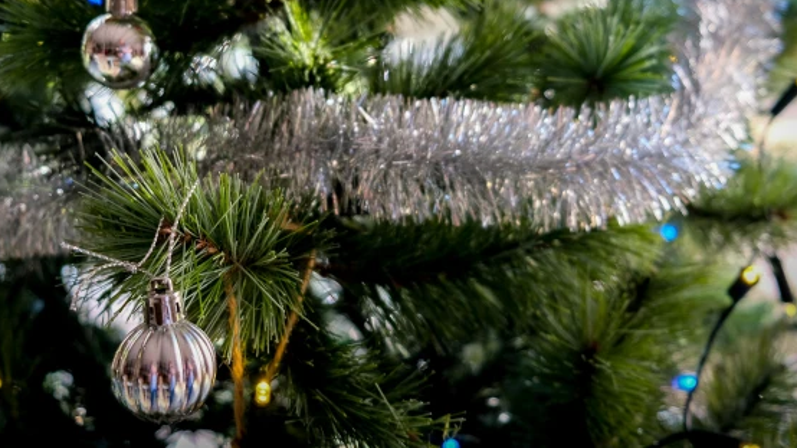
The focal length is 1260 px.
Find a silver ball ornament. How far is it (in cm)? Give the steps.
Pixel: (164, 360)
Edges: (161, 421), (167, 278)
Span in the image = sqrt((167 - 161)**2 + (421 - 278)**2) = 143 px
Real span ~ 5.2 cm
Distance = focal length * real span / span in the image = 1260 * 5.2 / 143 = 45.8 cm
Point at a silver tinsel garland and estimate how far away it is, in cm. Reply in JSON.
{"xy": [412, 136], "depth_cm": 55.2}
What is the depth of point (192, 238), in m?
0.48
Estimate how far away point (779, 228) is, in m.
0.74
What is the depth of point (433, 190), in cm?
54.9
